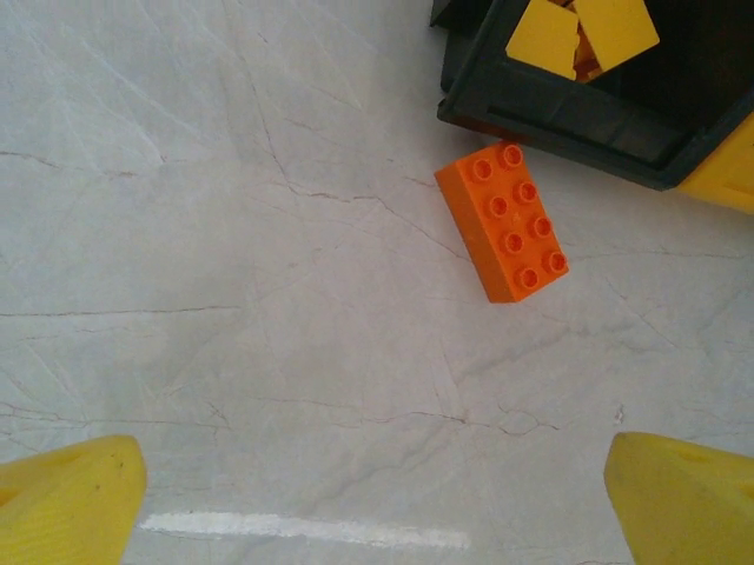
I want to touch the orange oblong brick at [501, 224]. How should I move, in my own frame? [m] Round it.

0.05 m to the right, 0.01 m up, 0.11 m forward.

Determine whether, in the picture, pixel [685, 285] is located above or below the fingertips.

Above.

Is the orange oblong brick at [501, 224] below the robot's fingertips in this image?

No.

